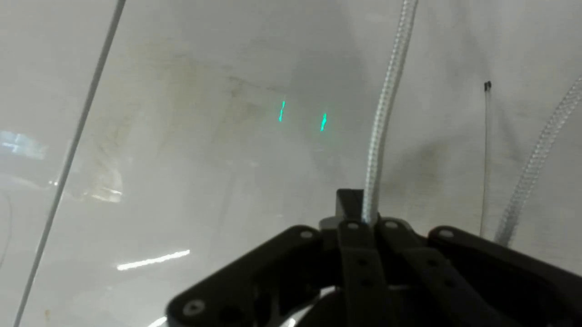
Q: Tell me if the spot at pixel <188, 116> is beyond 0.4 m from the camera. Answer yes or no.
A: No.
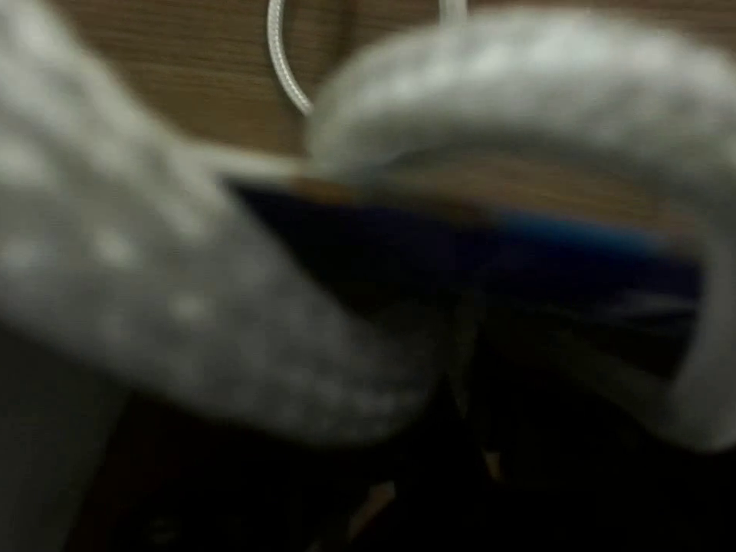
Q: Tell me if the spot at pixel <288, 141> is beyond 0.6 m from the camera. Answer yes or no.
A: No.
